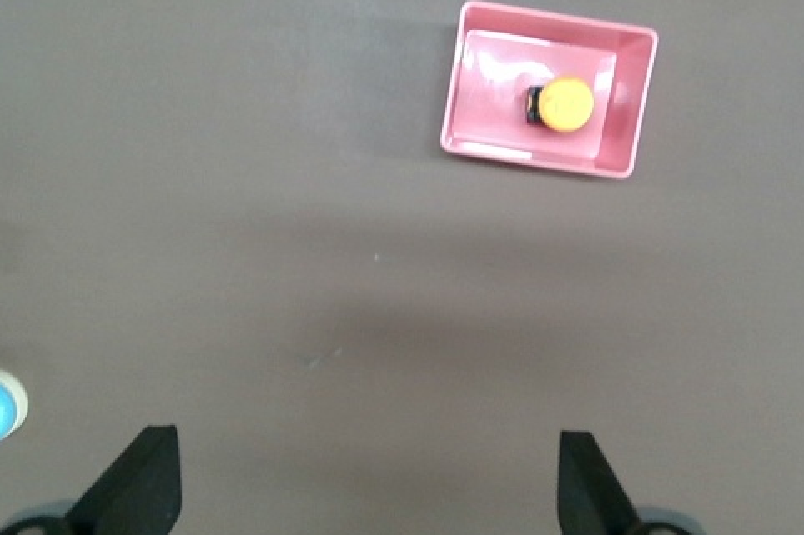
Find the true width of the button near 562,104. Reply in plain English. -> My estimate is 1.6 inches.
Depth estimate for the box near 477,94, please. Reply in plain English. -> Looks like 21.2 inches.
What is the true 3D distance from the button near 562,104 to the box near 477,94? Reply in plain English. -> It comes to 4.1 inches.
